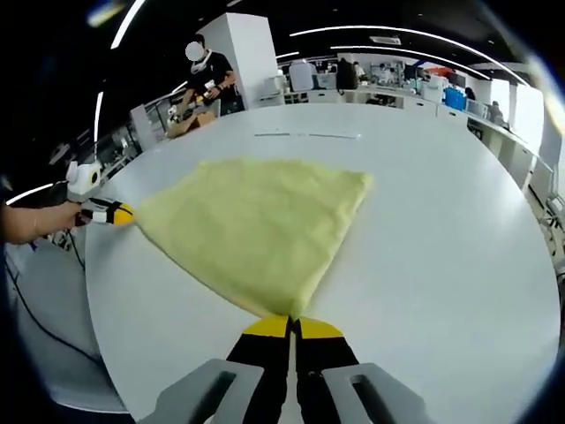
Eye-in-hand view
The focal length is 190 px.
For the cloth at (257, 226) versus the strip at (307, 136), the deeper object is the strip.
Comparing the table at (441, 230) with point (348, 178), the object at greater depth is point (348, 178).
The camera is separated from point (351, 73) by 58.4 in.
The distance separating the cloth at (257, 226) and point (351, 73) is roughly 90.6 in.
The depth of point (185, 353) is 4.2 in.
